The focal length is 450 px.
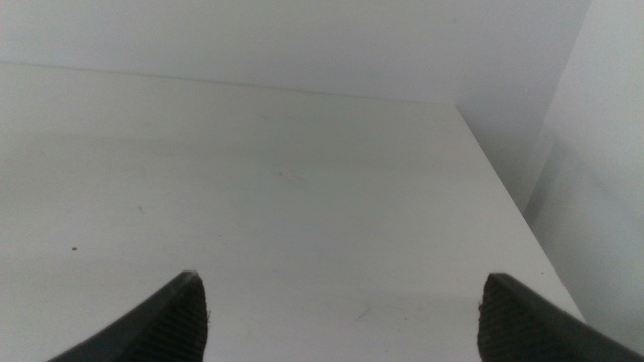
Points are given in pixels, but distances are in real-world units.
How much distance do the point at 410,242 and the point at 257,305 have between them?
0.150 m

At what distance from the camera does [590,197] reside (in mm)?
578

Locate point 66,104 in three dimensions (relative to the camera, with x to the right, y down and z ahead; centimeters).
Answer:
(-30.0, -9.0, 53.8)

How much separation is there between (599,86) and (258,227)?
1.535 ft

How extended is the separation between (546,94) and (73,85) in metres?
0.646

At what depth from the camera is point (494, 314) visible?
0.109 meters

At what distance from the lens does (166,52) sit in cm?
61.8

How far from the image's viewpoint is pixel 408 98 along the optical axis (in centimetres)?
66.3

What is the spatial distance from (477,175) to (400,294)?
223 millimetres

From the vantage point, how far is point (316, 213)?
417mm

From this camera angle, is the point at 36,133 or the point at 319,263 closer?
the point at 319,263

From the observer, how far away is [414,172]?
1.646ft

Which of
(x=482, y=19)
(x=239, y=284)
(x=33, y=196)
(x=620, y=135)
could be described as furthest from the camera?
(x=482, y=19)

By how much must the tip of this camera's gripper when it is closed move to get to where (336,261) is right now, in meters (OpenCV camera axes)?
(0.005, 0.034, 0.250)

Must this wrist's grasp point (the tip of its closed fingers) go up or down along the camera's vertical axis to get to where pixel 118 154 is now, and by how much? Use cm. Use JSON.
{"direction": "up", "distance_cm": 5.8}

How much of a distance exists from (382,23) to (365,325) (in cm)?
42.2

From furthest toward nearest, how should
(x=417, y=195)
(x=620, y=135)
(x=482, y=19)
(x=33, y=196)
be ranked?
1. (x=482, y=19)
2. (x=620, y=135)
3. (x=417, y=195)
4. (x=33, y=196)

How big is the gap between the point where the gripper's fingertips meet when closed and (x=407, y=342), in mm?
216

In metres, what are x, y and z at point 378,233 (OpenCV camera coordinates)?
(0.051, 0.048, 0.406)

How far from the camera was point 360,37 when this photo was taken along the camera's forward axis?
2.008 ft

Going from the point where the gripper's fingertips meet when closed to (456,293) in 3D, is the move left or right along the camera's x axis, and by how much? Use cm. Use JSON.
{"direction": "right", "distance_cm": 9.9}

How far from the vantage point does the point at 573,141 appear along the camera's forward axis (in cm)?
61.6

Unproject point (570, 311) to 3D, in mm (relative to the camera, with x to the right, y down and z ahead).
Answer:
(192, 101, 354)

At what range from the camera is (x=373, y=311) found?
331 millimetres

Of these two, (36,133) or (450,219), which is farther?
(36,133)

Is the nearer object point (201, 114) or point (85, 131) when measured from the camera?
point (85, 131)

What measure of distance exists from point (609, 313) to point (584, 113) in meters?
0.252
